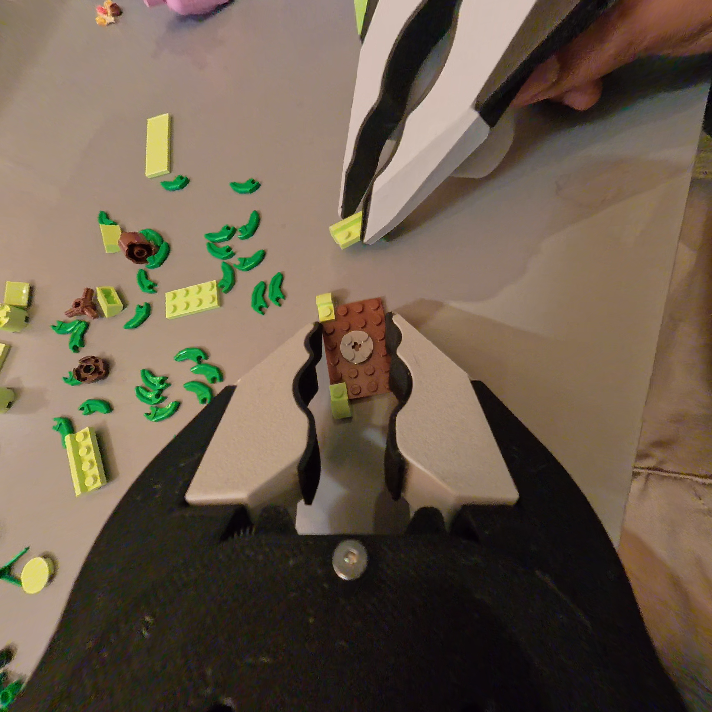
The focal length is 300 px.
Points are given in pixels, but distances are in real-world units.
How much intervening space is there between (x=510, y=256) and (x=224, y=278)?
15.4cm

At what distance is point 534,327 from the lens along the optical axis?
0.14 m

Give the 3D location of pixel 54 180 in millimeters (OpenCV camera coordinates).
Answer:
(-217, -127, 215)

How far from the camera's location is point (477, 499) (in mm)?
64

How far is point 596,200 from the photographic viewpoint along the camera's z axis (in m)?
0.15

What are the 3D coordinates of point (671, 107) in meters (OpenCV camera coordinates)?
(0.159, -0.125, 0.150)

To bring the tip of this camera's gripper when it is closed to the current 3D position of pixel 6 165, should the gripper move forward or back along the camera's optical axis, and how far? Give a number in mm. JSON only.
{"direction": "forward", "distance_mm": 75}

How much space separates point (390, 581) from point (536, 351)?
0.12 meters

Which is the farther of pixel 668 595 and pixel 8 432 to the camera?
pixel 8 432

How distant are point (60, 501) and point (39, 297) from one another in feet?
0.43

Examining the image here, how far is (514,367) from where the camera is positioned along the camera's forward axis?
138 millimetres

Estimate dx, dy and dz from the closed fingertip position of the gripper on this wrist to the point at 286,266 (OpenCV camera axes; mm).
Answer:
(-39, -36, 16)

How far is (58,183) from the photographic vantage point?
0.21 meters

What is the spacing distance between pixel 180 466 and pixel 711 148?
0.885ft

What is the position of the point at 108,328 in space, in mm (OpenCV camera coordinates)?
(-149, -17, 180)

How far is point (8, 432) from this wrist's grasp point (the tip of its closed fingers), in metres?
0.21

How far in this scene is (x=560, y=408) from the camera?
0.13 meters

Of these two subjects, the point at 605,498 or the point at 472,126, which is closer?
the point at 472,126

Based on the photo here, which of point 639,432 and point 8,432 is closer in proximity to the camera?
point 639,432

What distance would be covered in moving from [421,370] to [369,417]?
0.05 metres

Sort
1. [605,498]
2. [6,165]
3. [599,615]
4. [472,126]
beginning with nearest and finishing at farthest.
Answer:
[599,615] → [472,126] → [605,498] → [6,165]

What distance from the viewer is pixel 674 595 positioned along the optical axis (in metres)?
0.13

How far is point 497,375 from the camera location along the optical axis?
0.14 meters

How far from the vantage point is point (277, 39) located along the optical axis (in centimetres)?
20.8

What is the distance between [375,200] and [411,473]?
110mm

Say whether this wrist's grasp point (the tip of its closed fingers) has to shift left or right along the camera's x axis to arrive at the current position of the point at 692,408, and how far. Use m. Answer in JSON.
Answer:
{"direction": "right", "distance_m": 0.147}

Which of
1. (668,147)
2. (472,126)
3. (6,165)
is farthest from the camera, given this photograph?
(6,165)
